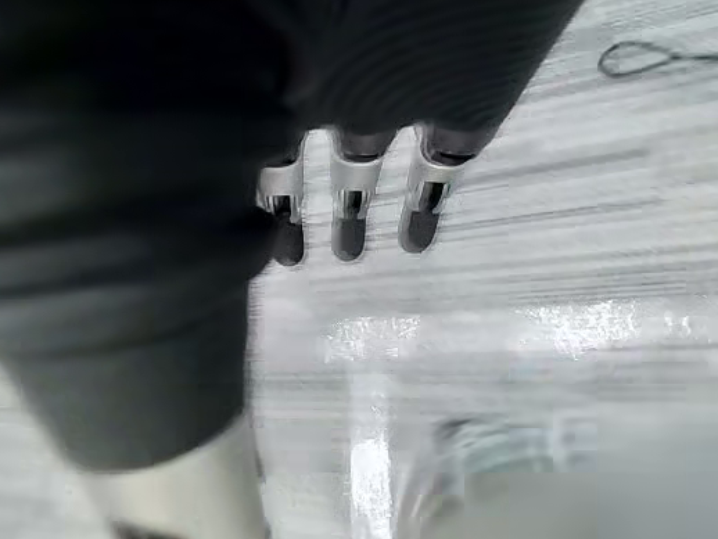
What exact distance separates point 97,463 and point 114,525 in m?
0.014

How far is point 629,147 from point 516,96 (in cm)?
58.3

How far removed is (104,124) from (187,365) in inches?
1.30

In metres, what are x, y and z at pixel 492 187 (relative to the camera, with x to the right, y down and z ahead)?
(0.183, -0.113, 0.611)

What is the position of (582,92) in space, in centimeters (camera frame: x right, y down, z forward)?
(29.8, -23.8, 60.8)

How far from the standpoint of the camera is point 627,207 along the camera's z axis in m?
0.555

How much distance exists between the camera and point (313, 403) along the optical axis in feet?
2.024

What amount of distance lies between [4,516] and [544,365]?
3.449 feet

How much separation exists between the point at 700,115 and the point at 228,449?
0.690 metres

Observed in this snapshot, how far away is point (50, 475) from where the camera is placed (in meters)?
0.755

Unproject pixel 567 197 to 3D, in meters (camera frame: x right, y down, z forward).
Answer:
(0.268, -0.092, 0.578)

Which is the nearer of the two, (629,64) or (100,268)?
(100,268)

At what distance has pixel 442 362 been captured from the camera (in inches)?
22.55

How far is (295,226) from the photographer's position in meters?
0.160

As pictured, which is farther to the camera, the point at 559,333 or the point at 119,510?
the point at 559,333

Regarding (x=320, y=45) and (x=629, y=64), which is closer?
(x=320, y=45)

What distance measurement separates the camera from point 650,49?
23.47 inches

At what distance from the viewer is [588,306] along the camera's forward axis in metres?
0.539

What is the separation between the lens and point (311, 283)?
66.6cm

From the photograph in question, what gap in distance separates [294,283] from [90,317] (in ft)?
2.076

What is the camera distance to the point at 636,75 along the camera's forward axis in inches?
23.33
